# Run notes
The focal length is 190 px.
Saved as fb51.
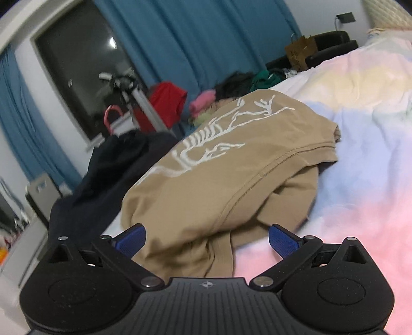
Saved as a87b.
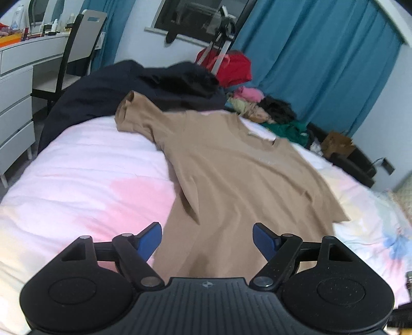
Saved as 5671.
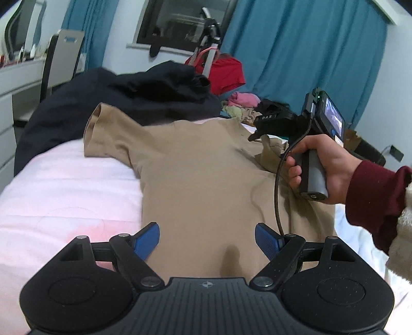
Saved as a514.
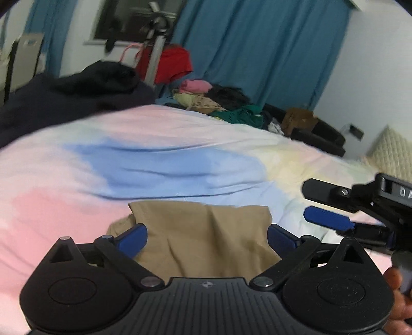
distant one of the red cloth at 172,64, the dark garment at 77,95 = The red cloth.
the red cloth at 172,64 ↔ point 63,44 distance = 110.6cm.
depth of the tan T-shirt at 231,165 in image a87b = 40.2cm.
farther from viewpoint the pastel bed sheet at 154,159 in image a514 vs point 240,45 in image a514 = Point 240,45 in image a514.
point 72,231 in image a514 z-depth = 19.5cm.
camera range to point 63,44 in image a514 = 102.9cm.
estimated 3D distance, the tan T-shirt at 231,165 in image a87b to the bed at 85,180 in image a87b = 28.2cm.
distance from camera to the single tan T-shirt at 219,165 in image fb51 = 21.3cm.
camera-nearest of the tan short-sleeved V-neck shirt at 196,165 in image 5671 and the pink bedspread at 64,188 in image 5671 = The pink bedspread.
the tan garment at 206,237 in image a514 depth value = 22.1cm.
